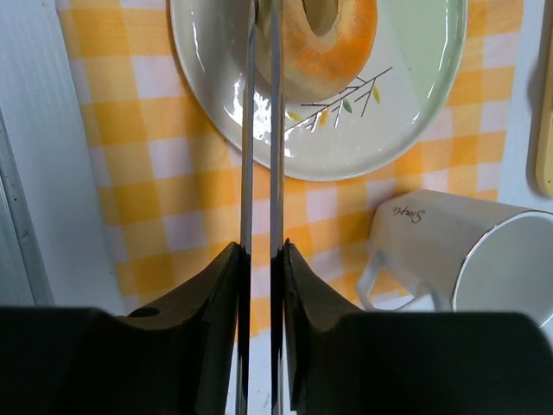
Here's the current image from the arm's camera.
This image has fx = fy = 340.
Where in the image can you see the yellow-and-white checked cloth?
<147, 173>
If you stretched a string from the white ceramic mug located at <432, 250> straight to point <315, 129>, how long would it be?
approx. 4.5 inches
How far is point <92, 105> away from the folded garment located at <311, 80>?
There isn't a folded garment in this view.
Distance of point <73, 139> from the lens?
approx. 8.2 inches
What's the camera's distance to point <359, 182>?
approx. 10.5 inches
